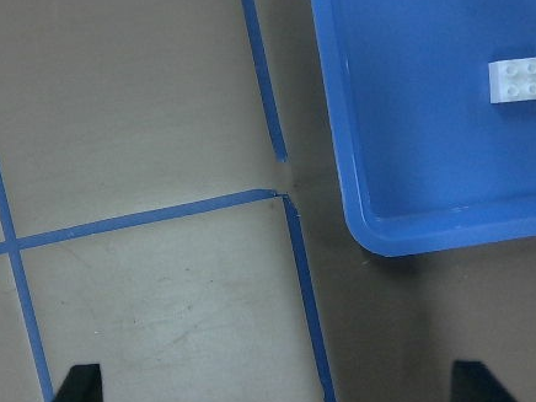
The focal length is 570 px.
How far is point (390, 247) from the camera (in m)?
0.44
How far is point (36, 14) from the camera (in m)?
0.47
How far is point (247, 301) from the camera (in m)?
0.48
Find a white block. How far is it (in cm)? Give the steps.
Position in the image: (515, 79)
Edges: (513, 59), (517, 99)
Apparent size = sqrt((517 - 513)**2 + (99 - 59)**2) = 40 px
Real size ~ 3.1 cm
Distance = focal length * real size / apparent size = 570 * 3.1 / 40 = 44.2 cm
